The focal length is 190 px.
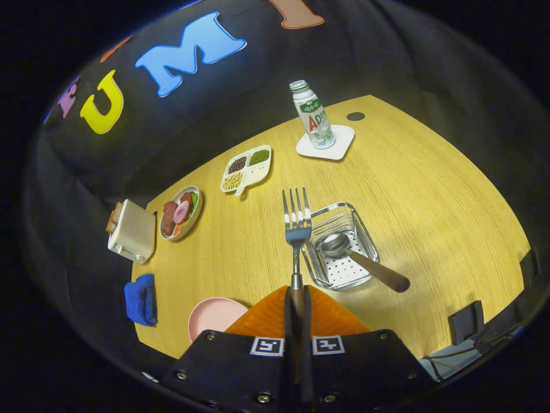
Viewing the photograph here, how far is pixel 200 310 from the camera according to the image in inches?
11.08

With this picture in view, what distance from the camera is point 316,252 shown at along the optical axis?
9.63 inches

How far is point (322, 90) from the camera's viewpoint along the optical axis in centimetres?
51.0

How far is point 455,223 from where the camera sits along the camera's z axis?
0.180 m

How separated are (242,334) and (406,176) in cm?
34.9

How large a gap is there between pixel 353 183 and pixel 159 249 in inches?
22.50

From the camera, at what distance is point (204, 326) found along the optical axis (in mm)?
270

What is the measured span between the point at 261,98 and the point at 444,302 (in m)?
0.724

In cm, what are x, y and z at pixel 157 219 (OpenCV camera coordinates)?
(-44.6, 5.2, 61.1)

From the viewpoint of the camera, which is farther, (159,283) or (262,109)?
(262,109)

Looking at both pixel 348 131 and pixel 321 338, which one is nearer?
pixel 321 338

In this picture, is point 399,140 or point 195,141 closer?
point 399,140

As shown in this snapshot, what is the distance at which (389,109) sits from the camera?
1.354 feet

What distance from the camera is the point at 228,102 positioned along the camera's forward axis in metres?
0.521

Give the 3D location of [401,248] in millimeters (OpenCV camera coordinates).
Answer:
(173, 65, 212)

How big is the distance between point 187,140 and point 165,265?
49.5 centimetres

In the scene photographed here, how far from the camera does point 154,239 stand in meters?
0.543

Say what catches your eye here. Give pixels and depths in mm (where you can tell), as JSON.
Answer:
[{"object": "wire cutlery holder", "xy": [365, 238]}, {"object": "pink plate", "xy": [212, 318], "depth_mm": 275}, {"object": "spoon", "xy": [355, 258]}, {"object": "fork", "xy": [297, 223]}]
